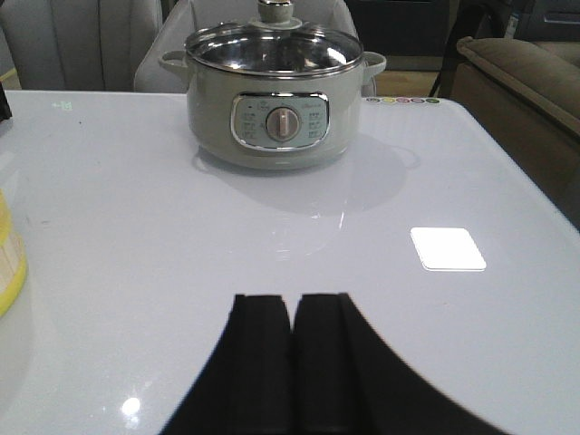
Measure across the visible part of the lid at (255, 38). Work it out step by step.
Physical size: about 23.0 cm
Endpoints: (188, 38), (355, 38)
Apparent size = 355 - 188 = 167 px
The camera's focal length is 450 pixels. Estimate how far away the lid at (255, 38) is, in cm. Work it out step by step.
Distance = focal length * physical size / apparent size = 450 * 23.0 / 167 = 62.0 cm
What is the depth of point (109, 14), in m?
1.325
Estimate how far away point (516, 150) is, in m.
1.281
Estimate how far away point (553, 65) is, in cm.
124.6
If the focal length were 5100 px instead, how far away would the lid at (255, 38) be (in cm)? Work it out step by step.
Distance = focal length * physical size / apparent size = 5100 * 23.0 / 167 = 702.4 cm
